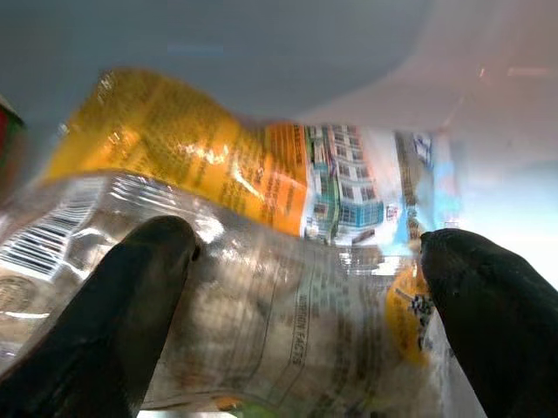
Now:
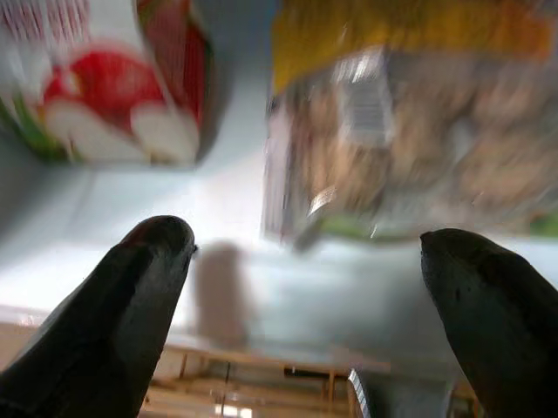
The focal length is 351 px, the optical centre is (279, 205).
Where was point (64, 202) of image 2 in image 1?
out of view
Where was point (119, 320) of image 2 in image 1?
on the gripper
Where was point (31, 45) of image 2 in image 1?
out of view
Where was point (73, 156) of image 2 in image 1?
out of view
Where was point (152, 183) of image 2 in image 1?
out of view
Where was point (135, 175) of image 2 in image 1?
out of view
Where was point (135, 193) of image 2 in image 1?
out of view
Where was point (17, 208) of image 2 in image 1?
out of view
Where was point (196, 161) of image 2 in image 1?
out of view
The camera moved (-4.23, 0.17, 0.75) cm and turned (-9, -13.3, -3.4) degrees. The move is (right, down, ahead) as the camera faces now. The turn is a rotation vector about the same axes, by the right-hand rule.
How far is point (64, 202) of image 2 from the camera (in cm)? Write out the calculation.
In image 1: out of view, so can't triangulate
Depth by eye ~ 13.8 cm
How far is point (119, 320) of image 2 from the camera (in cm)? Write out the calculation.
In image 1: it moves with the camera, so can't triangulate
Depth by eye ~ 6.1 cm
